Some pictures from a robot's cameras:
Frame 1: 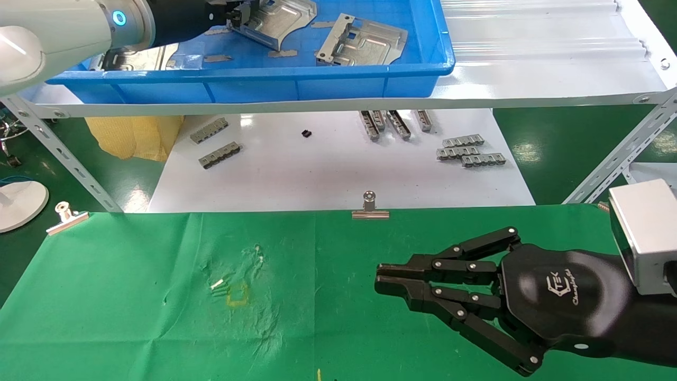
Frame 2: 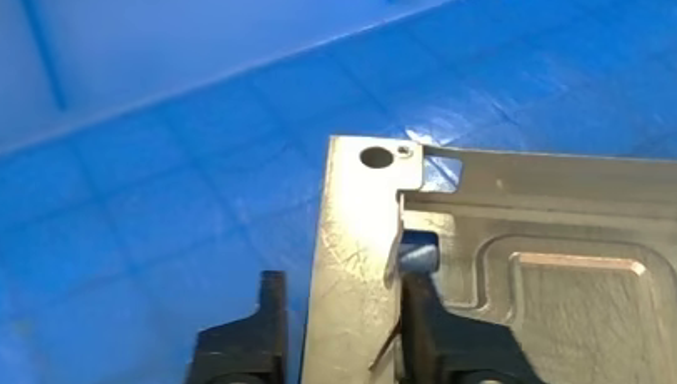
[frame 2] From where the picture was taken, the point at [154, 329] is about 11.9 in away.
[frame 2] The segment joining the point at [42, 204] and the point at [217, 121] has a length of 4.2 in.
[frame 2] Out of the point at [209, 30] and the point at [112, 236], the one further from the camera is the point at [209, 30].
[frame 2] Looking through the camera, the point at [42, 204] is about 14.2 in away.
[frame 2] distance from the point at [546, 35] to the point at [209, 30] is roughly 8.1 in
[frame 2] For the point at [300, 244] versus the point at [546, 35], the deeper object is the point at [546, 35].
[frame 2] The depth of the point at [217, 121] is 16.1 in.
